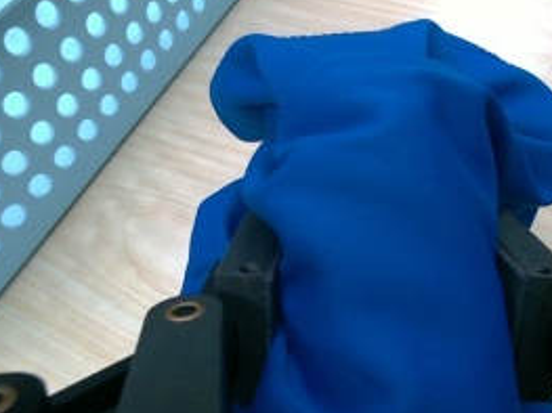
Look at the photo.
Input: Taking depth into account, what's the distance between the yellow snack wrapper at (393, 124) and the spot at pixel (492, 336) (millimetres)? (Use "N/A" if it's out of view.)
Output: N/A
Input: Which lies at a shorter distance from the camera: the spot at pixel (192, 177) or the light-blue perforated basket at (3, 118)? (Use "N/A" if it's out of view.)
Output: the light-blue perforated basket at (3, 118)
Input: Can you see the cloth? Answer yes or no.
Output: yes
